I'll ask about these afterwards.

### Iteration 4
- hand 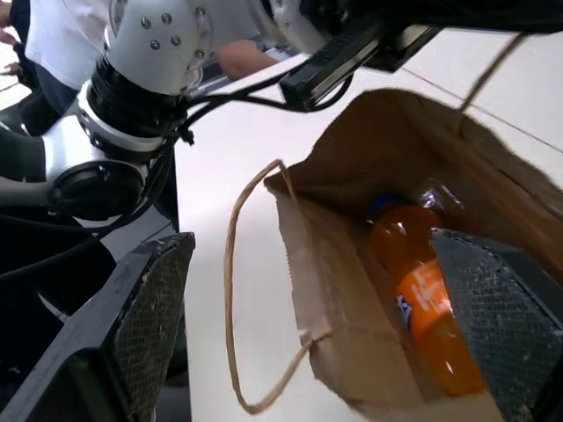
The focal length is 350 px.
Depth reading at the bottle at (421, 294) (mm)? Approx. 214 mm
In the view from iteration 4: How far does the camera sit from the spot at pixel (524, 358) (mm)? Approx. 66 mm
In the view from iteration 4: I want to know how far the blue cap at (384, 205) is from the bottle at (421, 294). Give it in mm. Approx. 96 mm

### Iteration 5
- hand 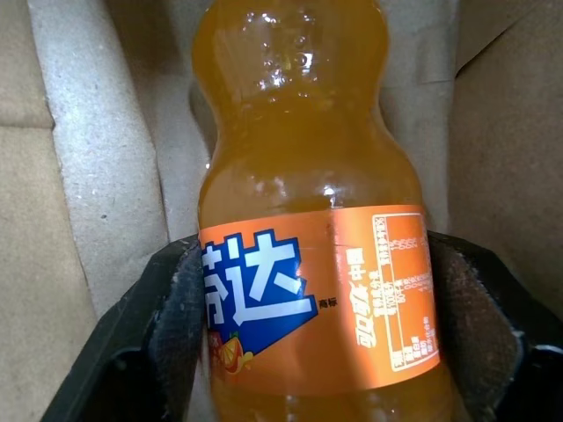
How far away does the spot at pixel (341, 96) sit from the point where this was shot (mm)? Approx. 81 mm
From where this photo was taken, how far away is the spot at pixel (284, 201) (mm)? Approx. 74 mm
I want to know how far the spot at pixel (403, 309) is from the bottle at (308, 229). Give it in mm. Approx. 26 mm
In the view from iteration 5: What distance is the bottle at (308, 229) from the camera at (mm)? Approx. 71 mm

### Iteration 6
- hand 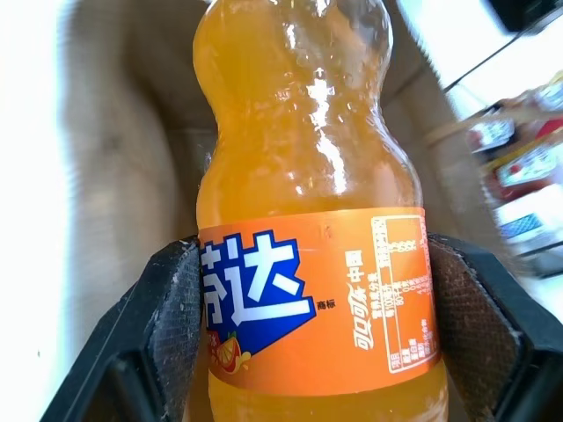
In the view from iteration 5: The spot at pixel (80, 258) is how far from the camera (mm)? Approx. 94 mm

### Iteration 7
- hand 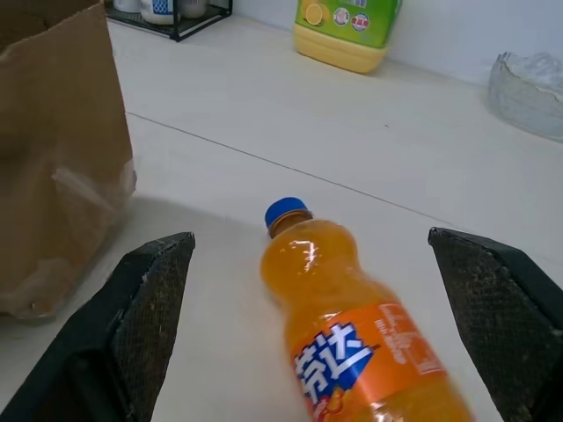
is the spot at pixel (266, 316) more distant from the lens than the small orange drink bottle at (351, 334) Yes
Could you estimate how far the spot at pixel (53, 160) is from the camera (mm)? Approx. 158 mm
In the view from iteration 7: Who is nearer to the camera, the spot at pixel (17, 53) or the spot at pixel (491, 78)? The spot at pixel (17, 53)
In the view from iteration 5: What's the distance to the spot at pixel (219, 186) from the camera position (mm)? Approx. 83 mm
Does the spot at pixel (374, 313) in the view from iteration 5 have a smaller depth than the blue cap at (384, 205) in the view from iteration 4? Yes
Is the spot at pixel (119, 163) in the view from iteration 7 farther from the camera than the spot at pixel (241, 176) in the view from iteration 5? Yes
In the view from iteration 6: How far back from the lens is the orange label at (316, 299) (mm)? Approx. 70 mm
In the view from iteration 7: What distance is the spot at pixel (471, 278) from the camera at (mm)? Approx. 81 mm
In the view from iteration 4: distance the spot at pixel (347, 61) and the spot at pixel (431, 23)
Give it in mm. Approx. 33 mm
